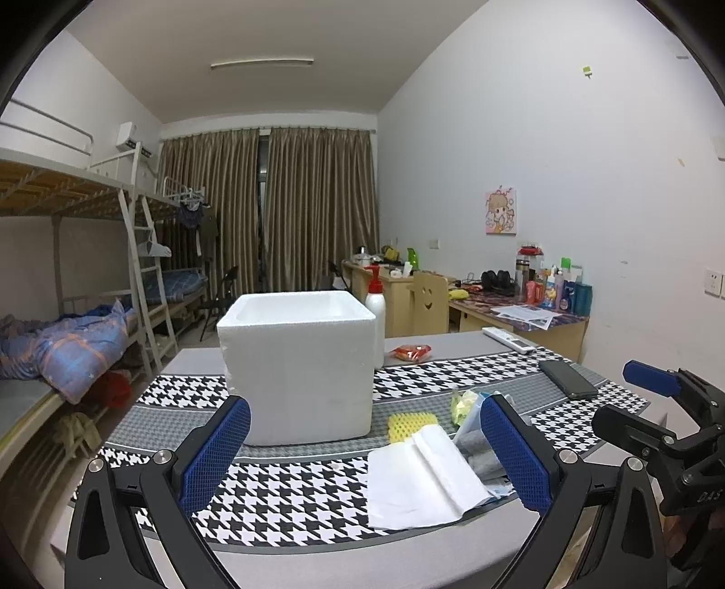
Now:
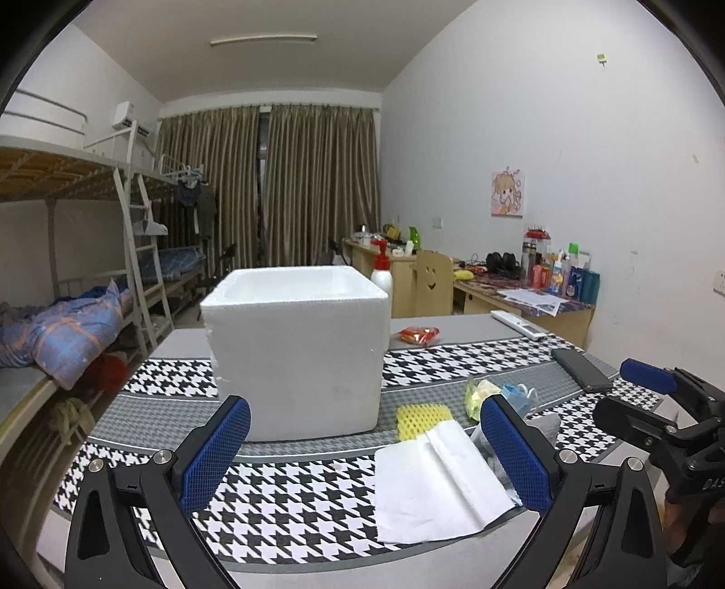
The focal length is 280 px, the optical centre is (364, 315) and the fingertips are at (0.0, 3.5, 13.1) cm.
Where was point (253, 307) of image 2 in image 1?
[261, 328]
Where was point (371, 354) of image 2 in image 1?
[362, 369]
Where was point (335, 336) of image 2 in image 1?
[331, 353]
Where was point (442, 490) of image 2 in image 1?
[426, 485]
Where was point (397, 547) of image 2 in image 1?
[386, 533]
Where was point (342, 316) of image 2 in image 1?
[336, 336]
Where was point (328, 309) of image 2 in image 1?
[325, 329]
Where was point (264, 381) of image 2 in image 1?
[268, 392]
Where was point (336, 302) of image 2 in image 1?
[331, 324]
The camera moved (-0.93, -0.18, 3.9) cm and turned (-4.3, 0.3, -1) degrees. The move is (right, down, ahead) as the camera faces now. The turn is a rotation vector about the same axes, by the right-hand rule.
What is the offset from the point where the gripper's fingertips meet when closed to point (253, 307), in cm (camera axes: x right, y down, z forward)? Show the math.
Same point in image 1: (261, 328)
Lens distortion: small
Without the rotation = (261, 328) rotated by (4.3, -0.3, 1) degrees = (259, 305)
Parallax in x = 259 - 253 = 6 px, too small to triangulate
Estimated depth: about 19.0 cm
Right of the camera: about -8.0 cm
Down from the camera: about -0.6 cm
From the fingertips = (right, down, depth) - fingertips = (-8.0, -0.6, 19.0) - (0.0, 3.5, 13.1) = (-8.0, -4.1, 5.9) cm
Would the fingertips close on that exact spot? no
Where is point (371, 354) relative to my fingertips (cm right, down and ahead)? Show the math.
Same point in image 1: (362, 369)
Lens distortion: small
Without the rotation = (362, 369) rotated by (4.3, -0.3, 1) degrees = (360, 347)
Parallax in x = 360 - 371 = -11 px
Pixels from centre = 360 - 364 = -4 px
Depth = (focal length * move right - pixels from centre * move ahead) / parallax = (280 * (-0.93) - (-4) * 3.9) / (-11) = (-260.4 - (-15.6)) / (-11) = -244.8 / (-11) = 22.3 cm
Right of the camera = (x - centre x) * depth / focal length = (371 - 364) * 22.3 / 280 = 0.6 cm
Down from the camera = (y - centre y) * depth / focal length = (354 - 315) * 22.3 / 280 = 3.1 cm
From the fingertips = (right, down, depth) - fingertips = (0.6, 3.1, 22.3) - (0.0, 3.5, 13.1) = (0.6, -0.4, 9.2) cm
Would the fingertips close on that exact spot? no
